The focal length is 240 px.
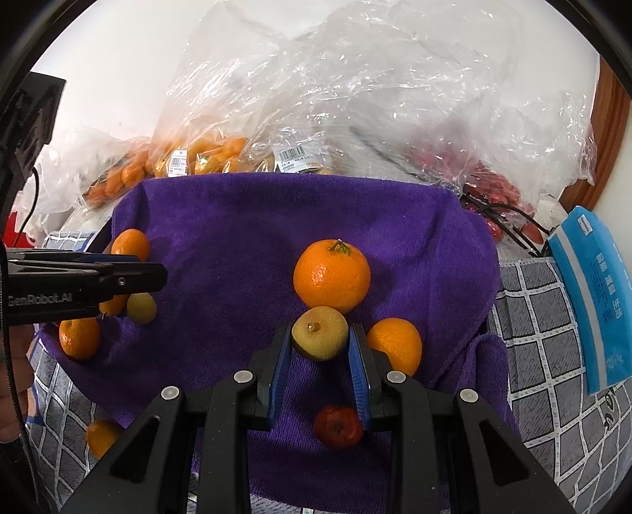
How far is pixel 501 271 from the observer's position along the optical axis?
159mm

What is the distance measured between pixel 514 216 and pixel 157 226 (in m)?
0.36

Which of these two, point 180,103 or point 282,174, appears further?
point 180,103

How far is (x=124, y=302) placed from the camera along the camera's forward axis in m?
0.14

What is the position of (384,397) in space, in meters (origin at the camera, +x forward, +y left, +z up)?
(0.071, -0.021, -0.042)

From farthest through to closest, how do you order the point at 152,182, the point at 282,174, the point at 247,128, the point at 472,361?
the point at 247,128, the point at 152,182, the point at 282,174, the point at 472,361

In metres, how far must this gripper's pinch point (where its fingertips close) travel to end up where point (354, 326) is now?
0.03

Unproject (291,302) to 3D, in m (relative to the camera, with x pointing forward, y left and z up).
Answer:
(0.151, 0.018, -0.021)

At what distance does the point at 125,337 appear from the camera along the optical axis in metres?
0.13

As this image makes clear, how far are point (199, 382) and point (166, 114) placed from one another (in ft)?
1.03

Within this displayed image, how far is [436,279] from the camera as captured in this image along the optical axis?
0.15 m

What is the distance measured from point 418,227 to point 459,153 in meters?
0.08

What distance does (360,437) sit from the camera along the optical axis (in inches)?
3.64

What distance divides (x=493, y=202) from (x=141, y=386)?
323 mm

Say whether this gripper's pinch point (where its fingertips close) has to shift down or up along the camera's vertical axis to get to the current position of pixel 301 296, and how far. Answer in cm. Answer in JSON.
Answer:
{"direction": "up", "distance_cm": 2.1}

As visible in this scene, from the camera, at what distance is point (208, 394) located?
0.228ft

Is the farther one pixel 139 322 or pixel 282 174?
pixel 282 174

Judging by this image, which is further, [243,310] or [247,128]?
[247,128]

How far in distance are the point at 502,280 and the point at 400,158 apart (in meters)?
0.14

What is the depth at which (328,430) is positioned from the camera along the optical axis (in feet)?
0.30

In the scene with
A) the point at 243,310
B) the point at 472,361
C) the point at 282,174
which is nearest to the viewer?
the point at 472,361

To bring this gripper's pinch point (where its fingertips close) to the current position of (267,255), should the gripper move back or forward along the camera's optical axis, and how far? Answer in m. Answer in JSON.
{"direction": "forward", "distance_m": 0.047}

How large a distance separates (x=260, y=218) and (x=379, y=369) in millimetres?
159

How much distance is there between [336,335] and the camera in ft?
0.35

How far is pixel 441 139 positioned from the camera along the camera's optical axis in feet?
0.53

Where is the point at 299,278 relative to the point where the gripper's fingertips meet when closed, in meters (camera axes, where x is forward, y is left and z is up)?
(0.005, 0.013, 0.031)

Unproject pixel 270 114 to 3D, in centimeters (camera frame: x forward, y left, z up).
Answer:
(22.3, 5.4, 16.8)
